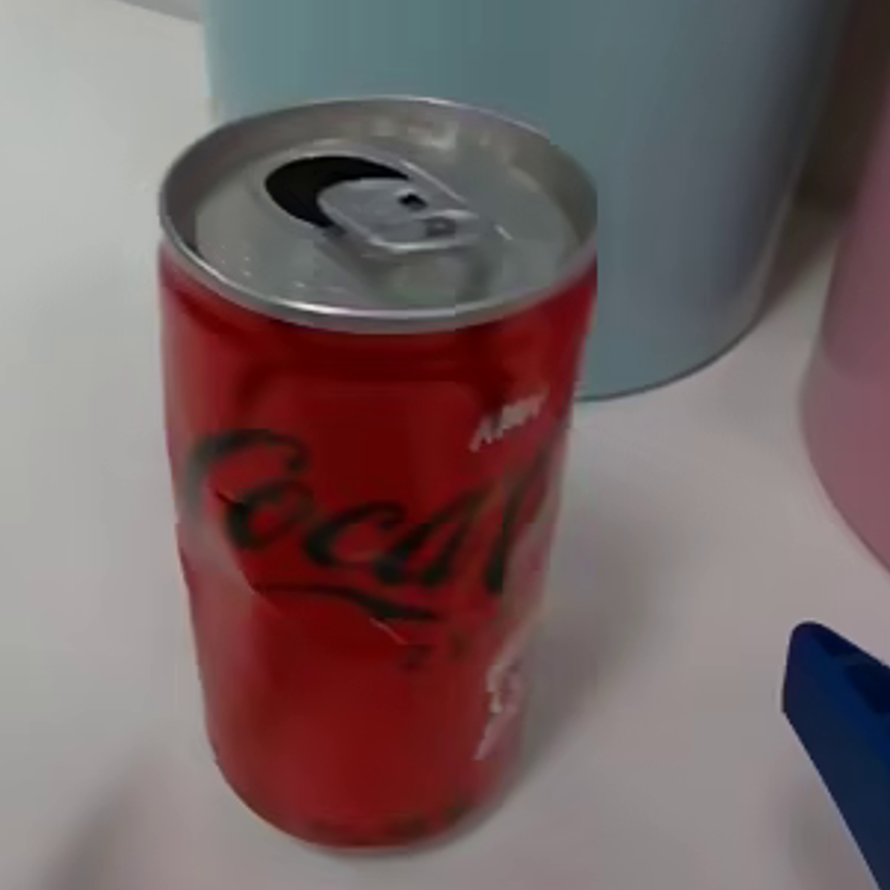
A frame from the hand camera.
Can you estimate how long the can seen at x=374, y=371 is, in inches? About 4.3 in, I think.
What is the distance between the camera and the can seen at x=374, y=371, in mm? Close to 120 mm.
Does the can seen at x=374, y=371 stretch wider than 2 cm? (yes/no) Yes.
